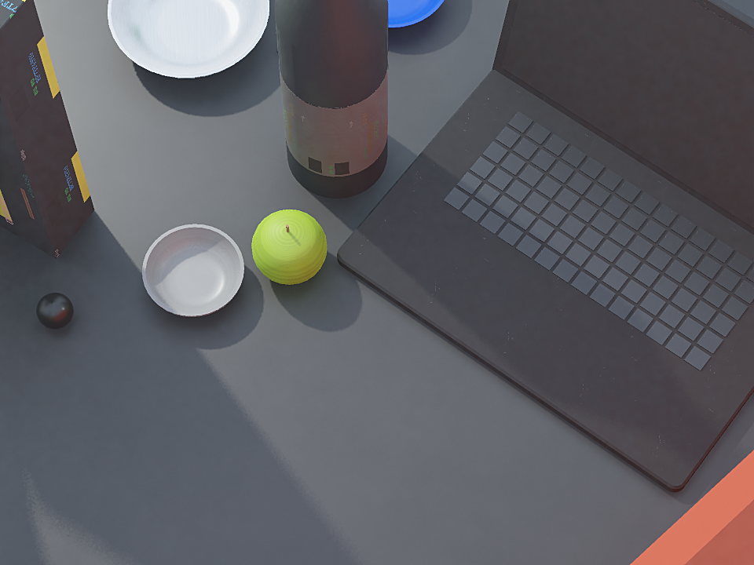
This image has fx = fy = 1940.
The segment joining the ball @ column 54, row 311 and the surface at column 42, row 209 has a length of 0.1 metres.
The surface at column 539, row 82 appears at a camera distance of 1.7 metres.
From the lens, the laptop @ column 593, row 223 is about 1.7 metres away.
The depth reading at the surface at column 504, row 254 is 1.6 metres.
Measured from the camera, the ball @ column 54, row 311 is 1.6 metres away.
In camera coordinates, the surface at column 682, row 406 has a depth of 1.6 metres.
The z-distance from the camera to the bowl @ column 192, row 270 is 1.7 metres.
